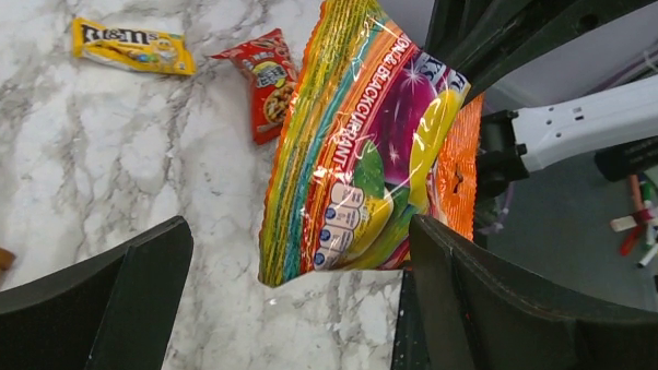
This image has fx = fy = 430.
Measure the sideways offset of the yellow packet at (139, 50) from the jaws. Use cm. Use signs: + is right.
-19.2
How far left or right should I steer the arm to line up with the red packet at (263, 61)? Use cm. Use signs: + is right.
-5.6
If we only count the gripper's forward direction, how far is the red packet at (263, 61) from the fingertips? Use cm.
34.5
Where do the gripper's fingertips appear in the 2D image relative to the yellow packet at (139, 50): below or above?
below
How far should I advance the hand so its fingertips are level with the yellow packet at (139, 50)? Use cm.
32.9
